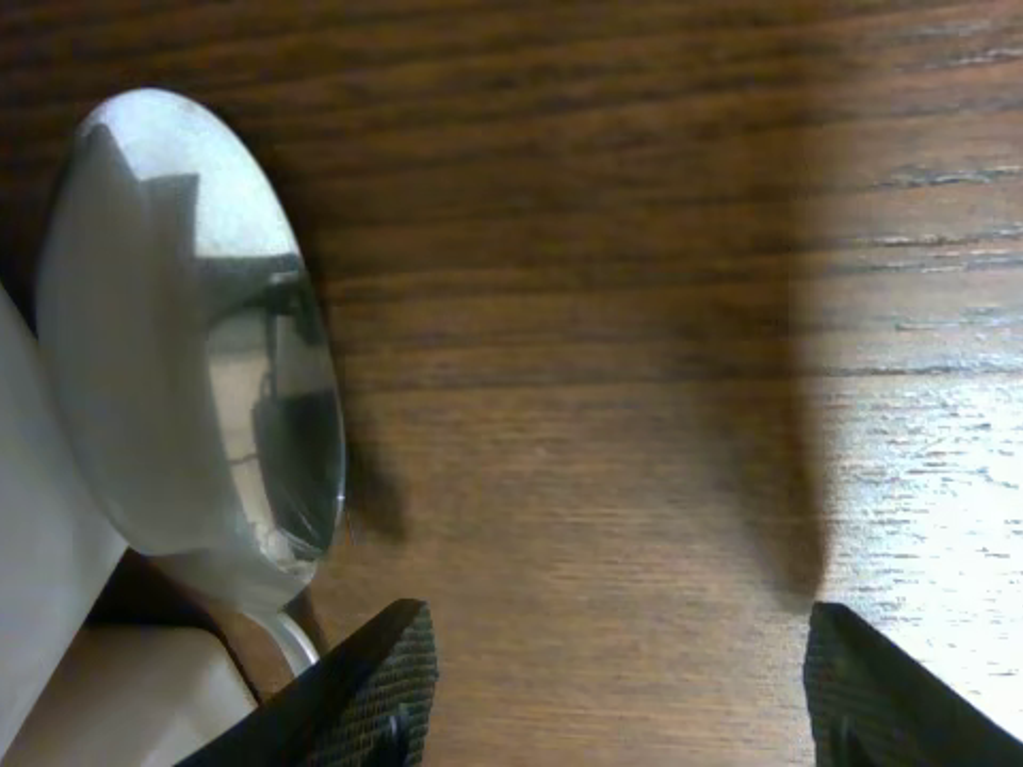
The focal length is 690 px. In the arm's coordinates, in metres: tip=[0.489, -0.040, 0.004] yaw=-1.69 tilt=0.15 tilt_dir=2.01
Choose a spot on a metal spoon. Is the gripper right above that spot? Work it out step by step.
Metal spoon: pixel (184, 344)
Where the gripper would land: (619, 583)
Error right in the picture ≈ -0.051 m
Error up in the picture ≈ 0.041 m
Picture right, in the arm's axes = (cos(yaw), sin(yaw)) = (cos(-1.69), sin(-1.69)) = (-0.119, -0.993)
Picture up, in the arm's axes = (-sin(yaw), cos(yaw)) = (0.993, -0.119)
Move = error right * picture right + error up * picture up = -0.051 * (-0.119, -0.993) + 0.041 * (0.993, -0.119) = (0.047, 0.046) m
New position = tip + move = (0.489, -0.040) + (0.047, 0.046) = (0.536, 0.006) m
Length of the move = sqrt(0.047^2 + 0.046^2) = 0.066 m
Lined up (within 0.02 m)? 0.066 >= 0.02, so no
